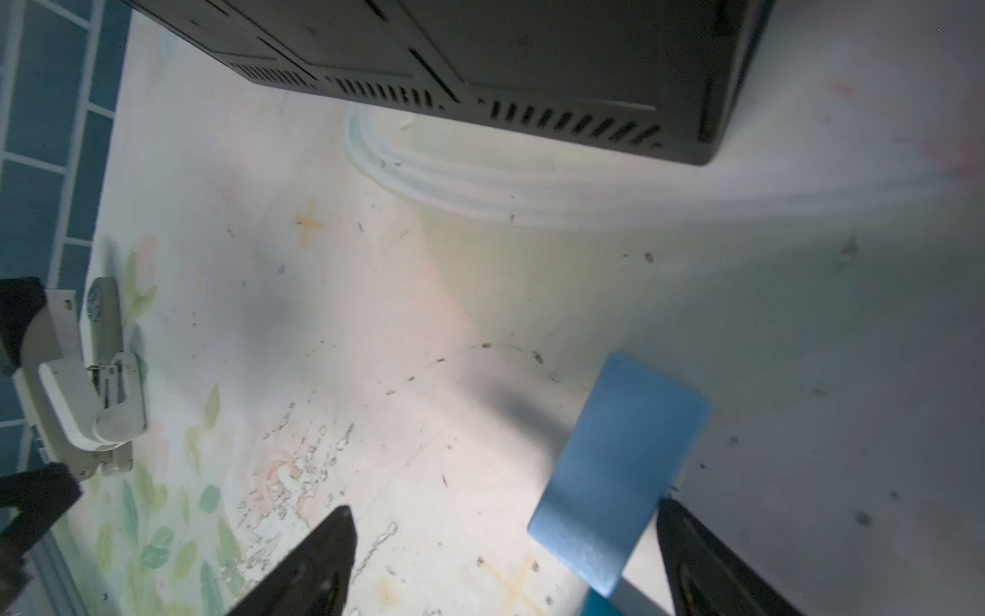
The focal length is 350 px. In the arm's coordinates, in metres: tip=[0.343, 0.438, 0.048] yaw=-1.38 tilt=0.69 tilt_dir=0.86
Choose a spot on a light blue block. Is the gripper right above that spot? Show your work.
Light blue block: pixel (586, 491)
Spot straight below the gripper: (546, 474)
Error right in the picture ≈ 0.017 m
Error up in the picture ≈ 0.003 m
Picture right, in the arm's axes = (cos(yaw), sin(yaw)) = (cos(-1.38), sin(-1.38)) = (0.190, -0.982)
Picture up, in the arm's axes = (-sin(yaw), cos(yaw)) = (0.982, 0.190)
Move = error right * picture right + error up * picture up = 0.017 * (0.190, -0.982) + 0.003 * (0.982, 0.190) = (0.006, -0.016) m
Goal = tip + move = (0.343, 0.438) + (0.006, -0.016) = (0.349, 0.422) m
Length of the move = sqrt(0.006^2 + (-0.016)^2) = 0.017 m
Lined up (within 0.02 m)? 0.017 < 0.02, so yes
